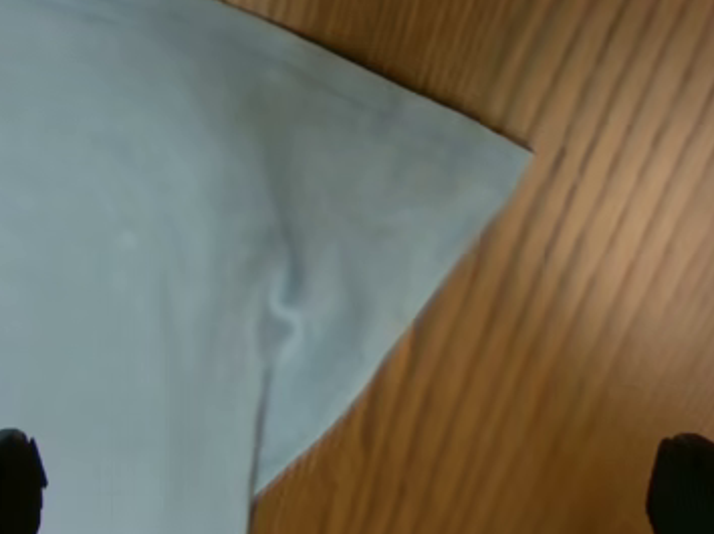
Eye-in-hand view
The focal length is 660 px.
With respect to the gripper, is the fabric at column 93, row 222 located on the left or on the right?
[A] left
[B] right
[A]
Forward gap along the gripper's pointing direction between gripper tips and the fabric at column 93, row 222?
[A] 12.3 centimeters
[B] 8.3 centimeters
[A]
